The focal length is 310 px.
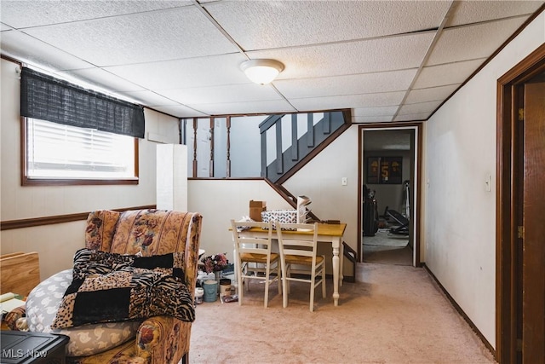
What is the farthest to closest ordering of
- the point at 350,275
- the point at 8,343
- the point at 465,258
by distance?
1. the point at 350,275
2. the point at 465,258
3. the point at 8,343

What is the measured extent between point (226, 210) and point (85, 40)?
2806 mm

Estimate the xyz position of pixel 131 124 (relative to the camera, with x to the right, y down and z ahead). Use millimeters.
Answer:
(-1645, -666, 3662)

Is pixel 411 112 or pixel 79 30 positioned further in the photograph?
pixel 411 112

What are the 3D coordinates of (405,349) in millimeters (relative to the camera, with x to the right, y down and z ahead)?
(1006, 1260, 2369)

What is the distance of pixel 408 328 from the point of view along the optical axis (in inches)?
106

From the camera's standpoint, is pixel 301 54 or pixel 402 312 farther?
pixel 402 312

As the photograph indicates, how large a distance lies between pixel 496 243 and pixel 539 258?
0.26 meters

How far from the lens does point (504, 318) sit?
6.88 feet

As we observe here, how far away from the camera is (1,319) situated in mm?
1577

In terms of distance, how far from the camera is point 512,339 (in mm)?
2074

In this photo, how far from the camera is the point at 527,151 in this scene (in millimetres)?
2035

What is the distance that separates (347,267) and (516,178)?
7.70ft

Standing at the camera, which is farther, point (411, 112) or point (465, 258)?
point (411, 112)

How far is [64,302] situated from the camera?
1.44 metres

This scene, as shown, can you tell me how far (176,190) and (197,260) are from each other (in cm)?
188

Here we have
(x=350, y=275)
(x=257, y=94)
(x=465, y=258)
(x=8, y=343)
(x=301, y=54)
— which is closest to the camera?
(x=8, y=343)

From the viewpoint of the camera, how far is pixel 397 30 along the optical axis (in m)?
1.90

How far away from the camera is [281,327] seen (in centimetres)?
272

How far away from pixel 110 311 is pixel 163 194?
2.30 m

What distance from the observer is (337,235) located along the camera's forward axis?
3168mm

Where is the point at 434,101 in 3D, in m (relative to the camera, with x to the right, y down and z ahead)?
(1.86, -0.92, 3.61)

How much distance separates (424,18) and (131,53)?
195cm
